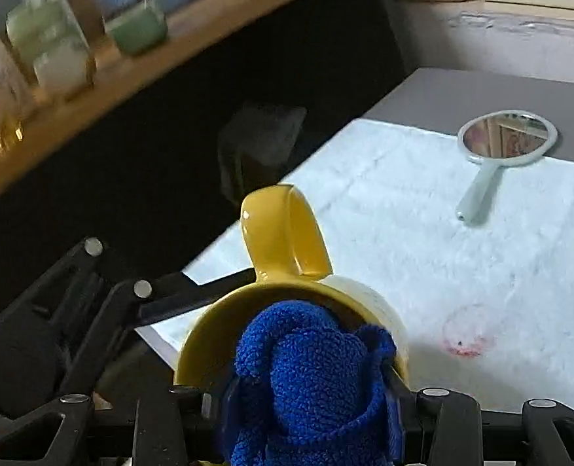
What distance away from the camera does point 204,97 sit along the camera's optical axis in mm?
1119

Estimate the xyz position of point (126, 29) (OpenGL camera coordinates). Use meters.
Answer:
(-0.180, 0.227, -0.496)

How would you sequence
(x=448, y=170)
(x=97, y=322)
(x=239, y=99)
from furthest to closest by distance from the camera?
(x=239, y=99) > (x=448, y=170) > (x=97, y=322)

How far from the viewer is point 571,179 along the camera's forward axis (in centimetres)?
32.7

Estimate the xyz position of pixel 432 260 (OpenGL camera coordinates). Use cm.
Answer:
(10.1, -1.8, -33.0)

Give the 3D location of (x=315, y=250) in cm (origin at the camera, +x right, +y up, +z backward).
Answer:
(1.1, -0.7, -19.7)

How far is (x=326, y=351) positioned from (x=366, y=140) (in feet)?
1.291

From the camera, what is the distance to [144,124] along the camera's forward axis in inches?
42.08

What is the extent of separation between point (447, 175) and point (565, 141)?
11.0cm

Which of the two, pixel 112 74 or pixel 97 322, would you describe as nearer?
pixel 97 322

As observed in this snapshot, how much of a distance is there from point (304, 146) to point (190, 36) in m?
0.489

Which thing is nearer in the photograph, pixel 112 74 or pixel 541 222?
pixel 541 222

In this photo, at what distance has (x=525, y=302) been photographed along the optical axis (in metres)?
0.271

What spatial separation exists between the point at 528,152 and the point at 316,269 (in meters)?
0.268

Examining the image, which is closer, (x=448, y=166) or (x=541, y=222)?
(x=541, y=222)

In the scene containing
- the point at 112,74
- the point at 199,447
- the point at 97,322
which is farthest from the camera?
the point at 112,74

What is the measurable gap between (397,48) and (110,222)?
0.740 metres

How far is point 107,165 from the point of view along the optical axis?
3.427 ft

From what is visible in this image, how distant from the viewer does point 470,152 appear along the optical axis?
0.394 m

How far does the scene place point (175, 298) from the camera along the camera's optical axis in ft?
0.636

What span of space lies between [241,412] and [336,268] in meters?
0.262

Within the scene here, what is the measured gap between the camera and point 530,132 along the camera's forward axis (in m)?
0.384

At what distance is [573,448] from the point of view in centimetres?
7.0
